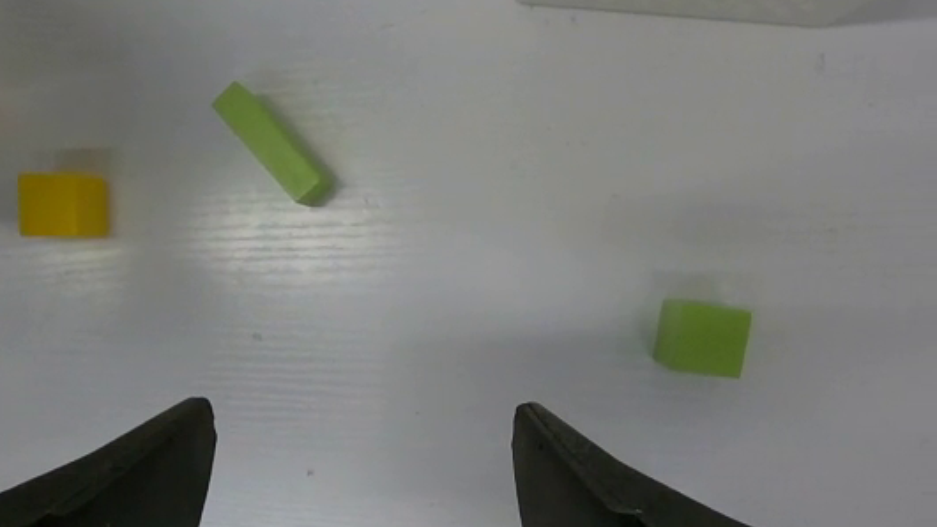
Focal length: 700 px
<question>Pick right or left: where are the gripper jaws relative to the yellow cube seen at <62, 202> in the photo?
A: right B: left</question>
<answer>A</answer>
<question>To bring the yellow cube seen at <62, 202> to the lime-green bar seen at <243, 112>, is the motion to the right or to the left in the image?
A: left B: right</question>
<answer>B</answer>
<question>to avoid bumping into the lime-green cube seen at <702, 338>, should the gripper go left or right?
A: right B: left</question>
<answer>B</answer>
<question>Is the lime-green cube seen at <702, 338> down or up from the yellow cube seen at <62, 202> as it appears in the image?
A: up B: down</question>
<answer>B</answer>
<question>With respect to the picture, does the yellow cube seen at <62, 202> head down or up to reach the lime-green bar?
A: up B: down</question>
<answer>A</answer>
